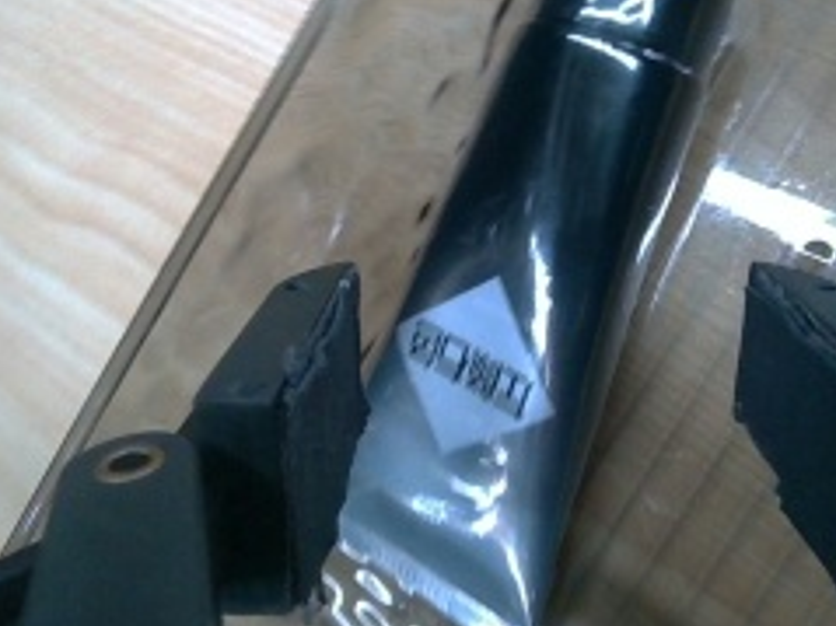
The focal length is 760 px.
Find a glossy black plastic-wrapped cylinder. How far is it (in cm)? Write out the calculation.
Pixel: (487, 386)
Opposite edges: (433, 244), (630, 306)
Apparent span = √((630 - 433)² + (306 - 244)²) = 207 px
Real span ≈ 4.1 cm
Distance = focal length × real span / apparent span = 760 × 4.1 / 207 = 15.1 cm
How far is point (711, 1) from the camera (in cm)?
14.1
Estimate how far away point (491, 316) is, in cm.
14.9
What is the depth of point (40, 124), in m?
0.244
